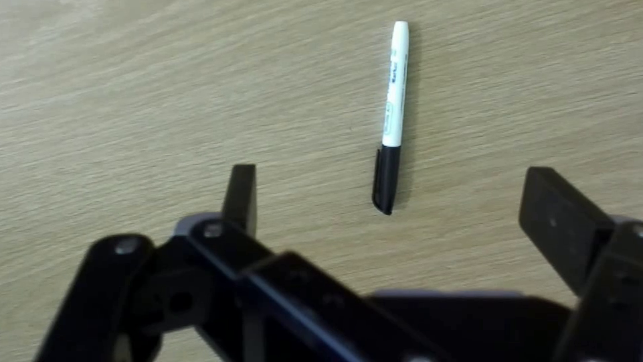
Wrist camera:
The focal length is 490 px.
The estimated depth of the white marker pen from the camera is 34.9cm.
